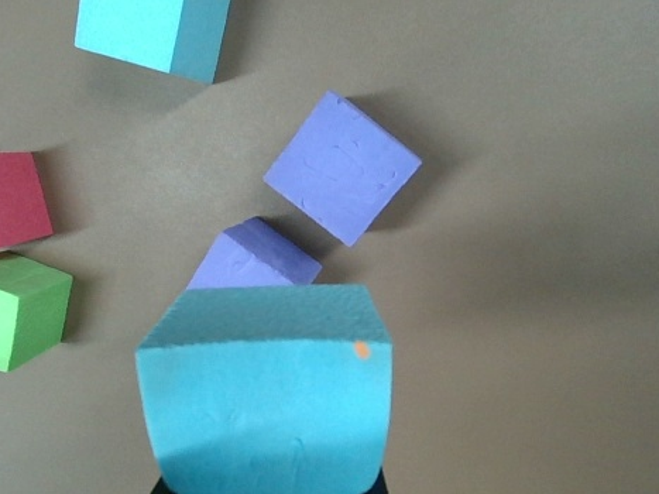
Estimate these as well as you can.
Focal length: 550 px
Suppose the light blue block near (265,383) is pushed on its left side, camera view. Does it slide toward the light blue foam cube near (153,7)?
no
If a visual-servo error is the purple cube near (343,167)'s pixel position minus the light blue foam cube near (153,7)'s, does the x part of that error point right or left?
right
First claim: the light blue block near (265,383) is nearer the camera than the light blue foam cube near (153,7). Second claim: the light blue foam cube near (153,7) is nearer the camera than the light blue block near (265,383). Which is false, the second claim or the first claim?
the second claim
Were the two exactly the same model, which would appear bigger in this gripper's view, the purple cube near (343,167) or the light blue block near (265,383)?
the light blue block
